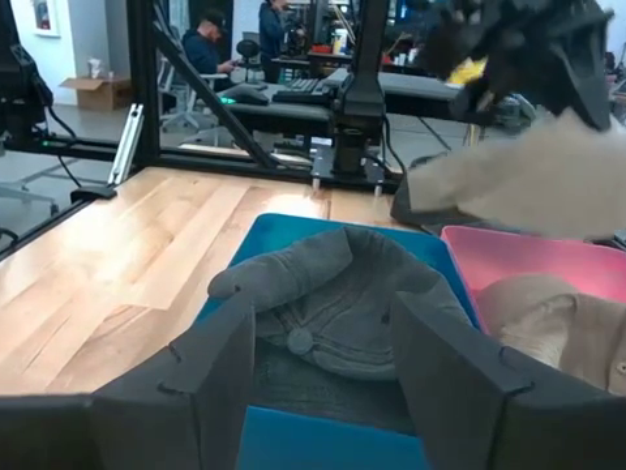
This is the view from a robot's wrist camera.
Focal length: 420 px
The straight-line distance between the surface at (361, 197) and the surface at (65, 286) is 18.0 inches.
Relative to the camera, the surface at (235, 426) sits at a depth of 3.1 inches.
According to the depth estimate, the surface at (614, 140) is 11.7 inches from the camera.
